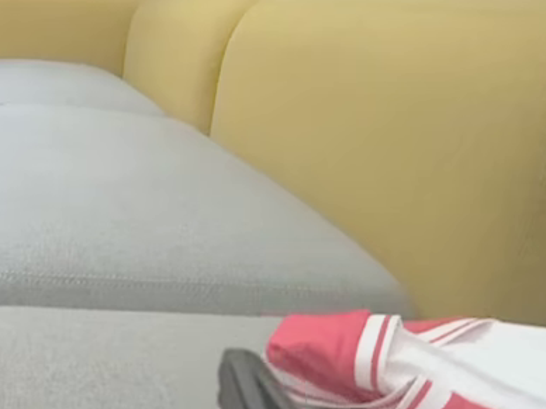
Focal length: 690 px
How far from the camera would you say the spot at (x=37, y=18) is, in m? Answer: 2.785 m
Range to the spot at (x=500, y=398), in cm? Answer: 40.6 cm
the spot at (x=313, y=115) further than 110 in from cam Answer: no
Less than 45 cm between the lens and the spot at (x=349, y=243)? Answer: no
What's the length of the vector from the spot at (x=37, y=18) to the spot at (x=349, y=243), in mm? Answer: 2230 mm
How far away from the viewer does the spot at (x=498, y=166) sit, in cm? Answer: 85.0 cm
